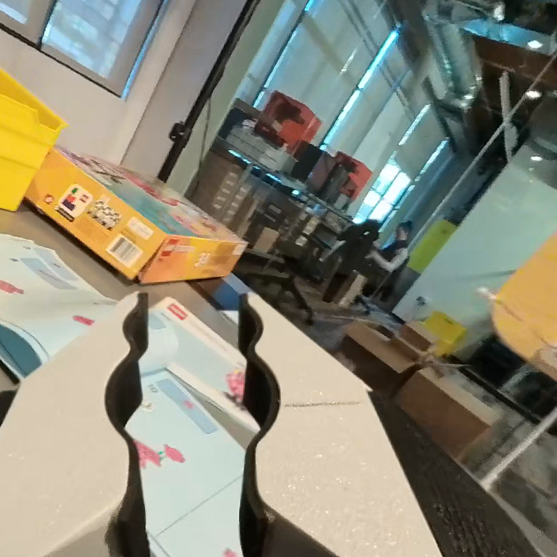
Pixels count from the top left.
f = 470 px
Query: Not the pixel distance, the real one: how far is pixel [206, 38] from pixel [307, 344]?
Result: 3.81 m.
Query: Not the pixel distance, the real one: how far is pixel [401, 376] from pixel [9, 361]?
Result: 3.01 m.
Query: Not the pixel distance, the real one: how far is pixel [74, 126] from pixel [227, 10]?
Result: 1.30 m.
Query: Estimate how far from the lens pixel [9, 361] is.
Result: 0.23 m.
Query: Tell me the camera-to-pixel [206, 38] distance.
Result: 3.49 m.
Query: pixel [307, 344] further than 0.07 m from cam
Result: Yes.
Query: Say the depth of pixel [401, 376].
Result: 3.05 m.
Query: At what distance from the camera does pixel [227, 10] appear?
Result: 3.43 m.
